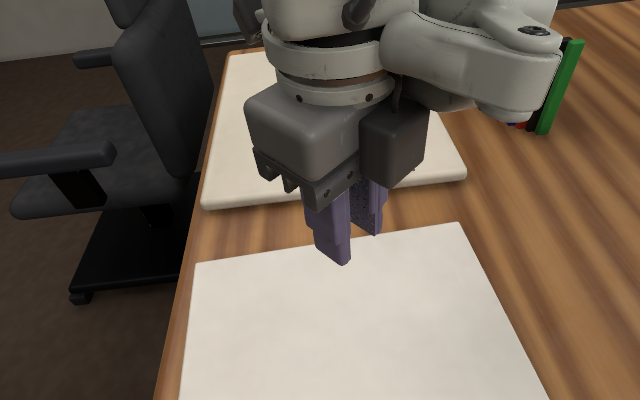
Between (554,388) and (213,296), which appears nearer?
(554,388)

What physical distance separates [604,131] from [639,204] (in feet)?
0.486

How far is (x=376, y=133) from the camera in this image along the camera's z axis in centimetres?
17.6

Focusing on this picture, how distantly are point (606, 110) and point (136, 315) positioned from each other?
139.4 centimetres

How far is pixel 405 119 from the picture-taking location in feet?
0.581

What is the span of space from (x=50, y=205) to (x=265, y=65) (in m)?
0.752

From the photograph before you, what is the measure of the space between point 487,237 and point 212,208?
34.8 centimetres

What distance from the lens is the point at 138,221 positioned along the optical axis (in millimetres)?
1490

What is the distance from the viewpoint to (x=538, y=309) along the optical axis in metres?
0.381

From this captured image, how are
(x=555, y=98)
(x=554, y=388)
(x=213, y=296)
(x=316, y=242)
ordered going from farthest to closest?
1. (x=555, y=98)
2. (x=213, y=296)
3. (x=554, y=388)
4. (x=316, y=242)

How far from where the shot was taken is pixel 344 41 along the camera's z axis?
15.5 cm

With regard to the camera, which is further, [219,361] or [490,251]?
[490,251]

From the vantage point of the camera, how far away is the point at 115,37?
2905 mm

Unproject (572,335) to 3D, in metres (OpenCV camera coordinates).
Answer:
(0.239, 0.128, 0.360)

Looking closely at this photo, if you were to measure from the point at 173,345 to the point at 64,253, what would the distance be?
4.722ft

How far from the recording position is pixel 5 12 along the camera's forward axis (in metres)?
2.726

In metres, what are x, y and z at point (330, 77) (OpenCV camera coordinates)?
(0.004, -0.051, 0.159)

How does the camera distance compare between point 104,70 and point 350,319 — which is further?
point 104,70

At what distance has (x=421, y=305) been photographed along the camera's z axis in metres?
0.387

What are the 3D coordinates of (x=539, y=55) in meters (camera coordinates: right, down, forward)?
(0.069, -0.045, 0.119)

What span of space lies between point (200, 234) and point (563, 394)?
41.7cm

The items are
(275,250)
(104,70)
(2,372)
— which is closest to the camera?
(275,250)

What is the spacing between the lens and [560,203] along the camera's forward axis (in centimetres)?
47.2
